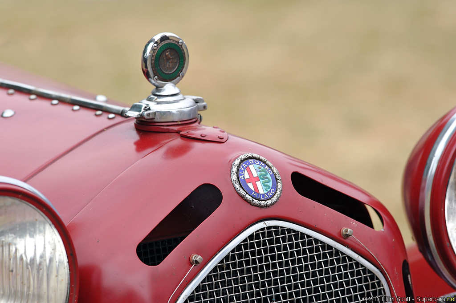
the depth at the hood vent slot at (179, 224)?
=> Roughly 110.0 centimetres from the viewpoint.
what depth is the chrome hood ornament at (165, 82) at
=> Somewhere near 113.5 centimetres.
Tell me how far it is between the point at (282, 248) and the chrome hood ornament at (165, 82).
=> approx 30.3 centimetres
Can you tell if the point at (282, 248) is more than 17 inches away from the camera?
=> Yes.
